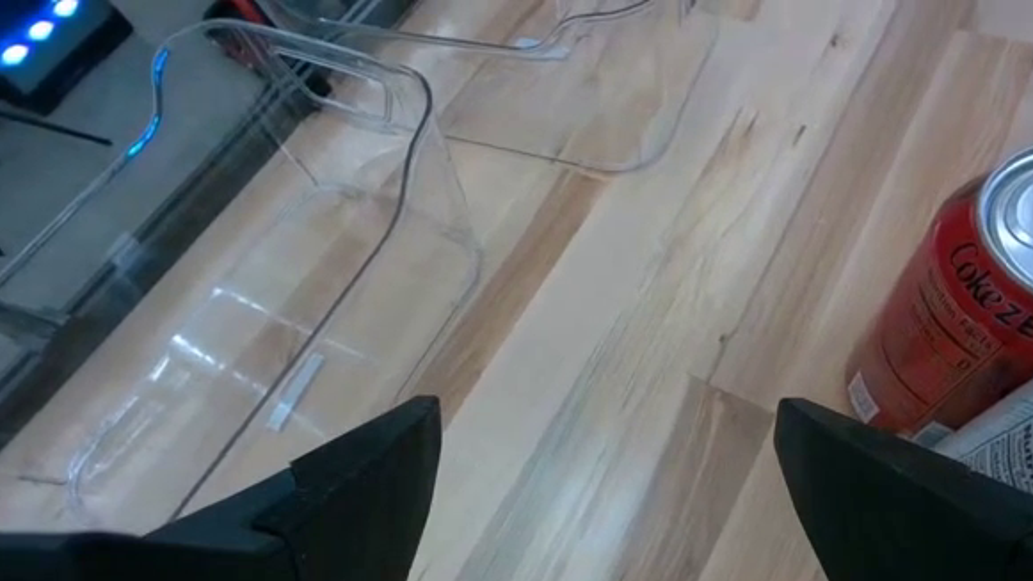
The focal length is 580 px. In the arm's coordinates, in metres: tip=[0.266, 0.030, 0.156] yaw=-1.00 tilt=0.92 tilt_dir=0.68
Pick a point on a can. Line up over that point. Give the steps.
Can: pixel (1003, 299)
Where the gripper would land: (639, 567)
Offset right in the image ≈ 0.099 m
Offset up in the image ≈ 0.039 m
Image right, in the arm's axes = (cos(yaw), sin(yaw)) = (cos(-1.00), sin(-1.00)) = (0.540, -0.841)
Image up, in the arm's axes = (-sin(yaw), cos(yaw)) = (0.841, 0.540)
Move = offset right × image right + offset up × image up = 0.099 × (0.540, -0.841) + 0.039 × (0.841, 0.540) = (0.086, -0.062) m
New position = tip + move = (0.266, 0.030) + (0.086, -0.062) = (0.352, -0.032) m
Length of the move = √(0.086² + (-0.062)²) = 0.106 m
Already lined up (within 0.02 m)? 0.106 ≥ 0.02, so no
